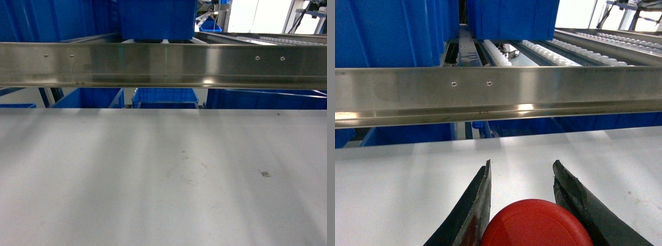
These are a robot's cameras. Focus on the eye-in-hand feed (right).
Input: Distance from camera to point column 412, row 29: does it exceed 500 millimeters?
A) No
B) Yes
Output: A
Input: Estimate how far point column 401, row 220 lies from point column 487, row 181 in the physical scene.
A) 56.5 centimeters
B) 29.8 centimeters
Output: B
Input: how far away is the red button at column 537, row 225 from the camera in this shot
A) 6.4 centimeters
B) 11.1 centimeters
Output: A
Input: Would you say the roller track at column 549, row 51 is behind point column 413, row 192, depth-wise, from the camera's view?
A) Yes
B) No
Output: A
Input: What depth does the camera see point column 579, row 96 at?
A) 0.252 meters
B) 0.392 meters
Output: B
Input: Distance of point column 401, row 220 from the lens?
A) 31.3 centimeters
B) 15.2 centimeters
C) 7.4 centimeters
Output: A
